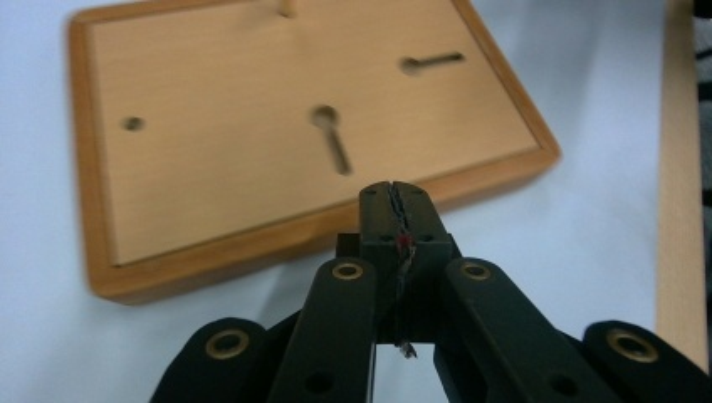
- does the camera sit more than 20 centimetres from the spot at (99, 324)
- no
- Estimate the camera's range to the spot at (20, 303). (in centimeters) No need to be exact. Tell me briefly.
- I'd say 12 centimetres.
- Which of the spot at (151, 353) and the spot at (655, 346) is at the greater distance from the camera? Tell me briefly.
- Probably the spot at (151, 353).
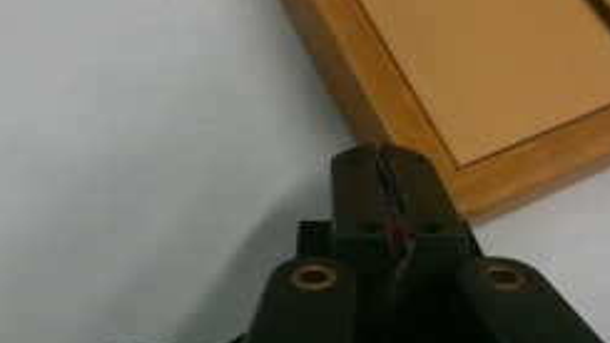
- does the camera sit more than 20 centimetres from the spot at (364, 162)
- no
- Estimate the camera's range to the spot at (3, 26). (in centimeters) No need to be exact. Tell me briefly.
- I'd say 14 centimetres.
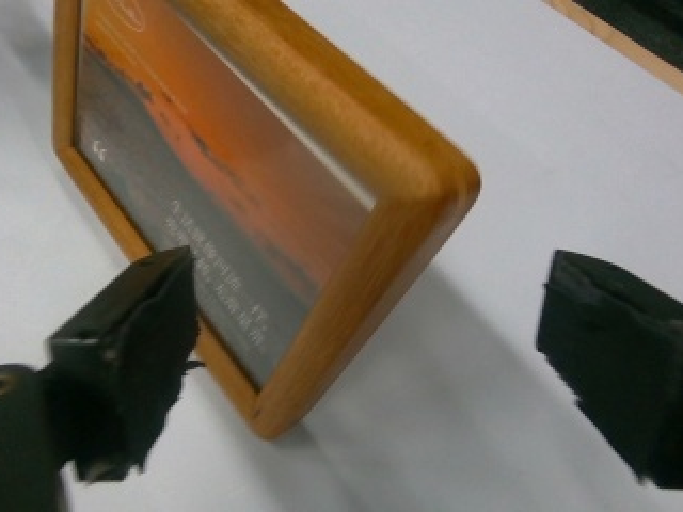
- does the camera sit more than 8 centimetres from the spot at (598, 466)
- yes
- Estimate the camera's range to the spot at (677, 37). (in centimeters) No need to be exact. Tell me briefly.
- I'd say 147 centimetres.
